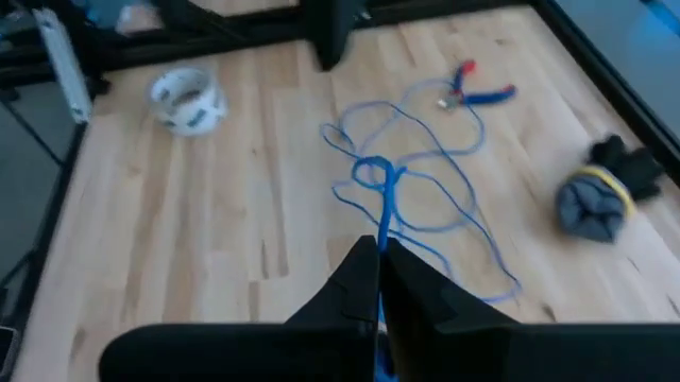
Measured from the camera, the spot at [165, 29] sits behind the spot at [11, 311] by 0.22 m.
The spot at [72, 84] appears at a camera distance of 0.48 m.
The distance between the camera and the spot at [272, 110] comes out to 0.49 m.
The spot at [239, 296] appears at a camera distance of 0.35 m.
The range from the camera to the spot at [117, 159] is 0.46 m.
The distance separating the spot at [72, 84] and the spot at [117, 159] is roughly 0.14 m.
